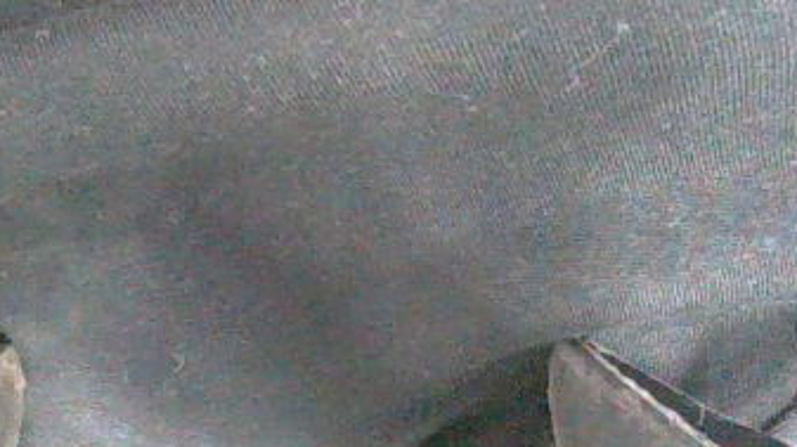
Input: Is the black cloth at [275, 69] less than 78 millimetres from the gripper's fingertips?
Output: yep
